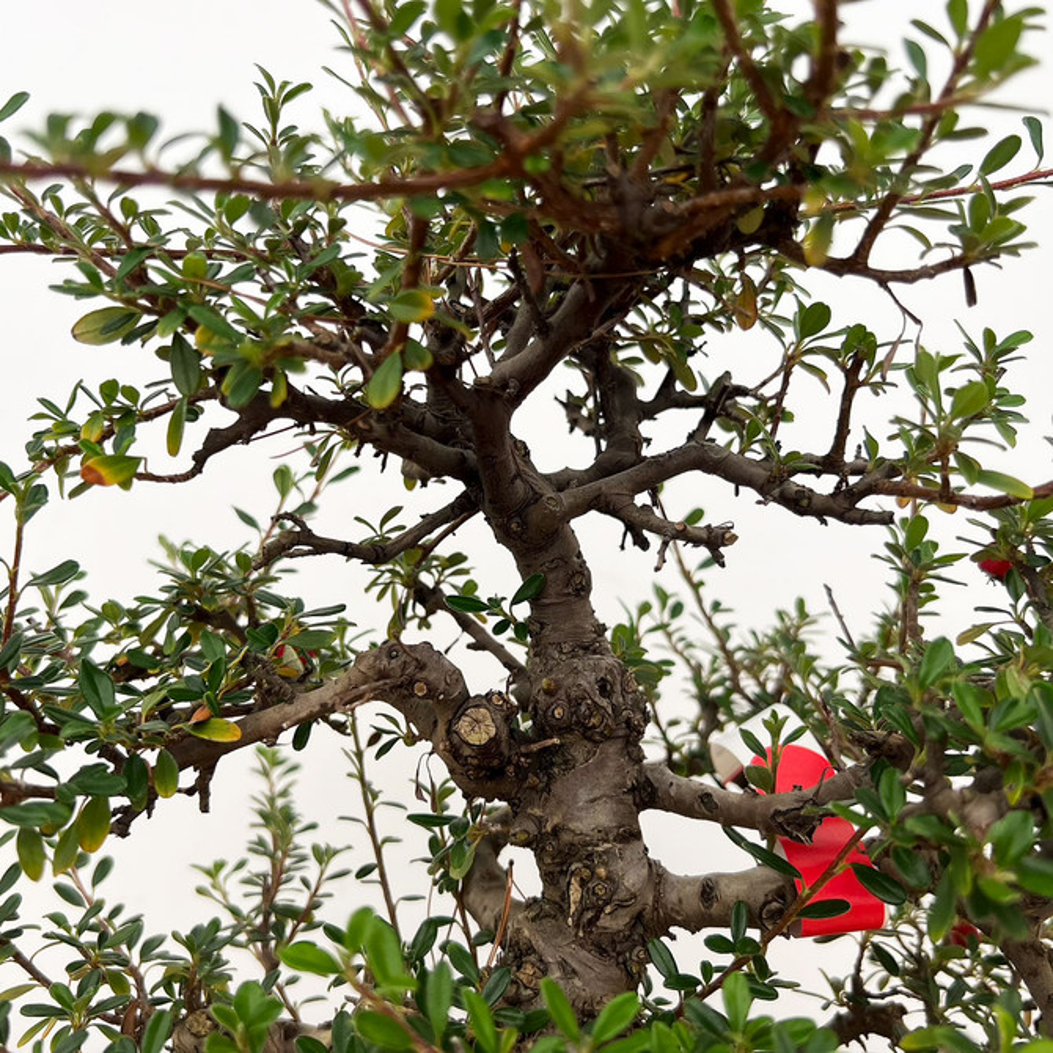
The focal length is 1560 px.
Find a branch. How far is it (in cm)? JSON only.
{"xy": [731, 473], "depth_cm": 40.7}
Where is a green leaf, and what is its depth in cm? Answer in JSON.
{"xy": [439, 998], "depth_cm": 28.3}
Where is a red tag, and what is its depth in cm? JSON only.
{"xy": [825, 851], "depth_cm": 38.6}
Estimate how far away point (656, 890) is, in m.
0.41
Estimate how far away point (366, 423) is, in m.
0.36
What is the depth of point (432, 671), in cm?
39.9
